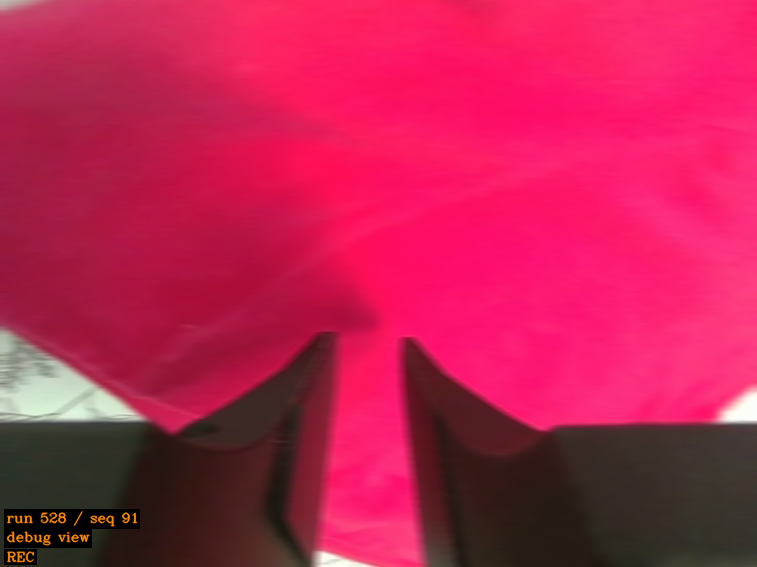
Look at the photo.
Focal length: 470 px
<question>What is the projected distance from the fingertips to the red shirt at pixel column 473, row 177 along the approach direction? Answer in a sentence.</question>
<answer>The forward offset of the red shirt at pixel column 473, row 177 from the gripper's fingertips along the approach axis is 42 mm.</answer>
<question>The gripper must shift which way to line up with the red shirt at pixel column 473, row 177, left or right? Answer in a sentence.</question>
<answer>Compared with the jaws, the red shirt at pixel column 473, row 177 is off to the right.</answer>
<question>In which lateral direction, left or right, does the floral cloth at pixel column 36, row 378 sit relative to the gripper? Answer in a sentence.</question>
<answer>From the hand's current position, the floral cloth at pixel column 36, row 378 is to the left.</answer>
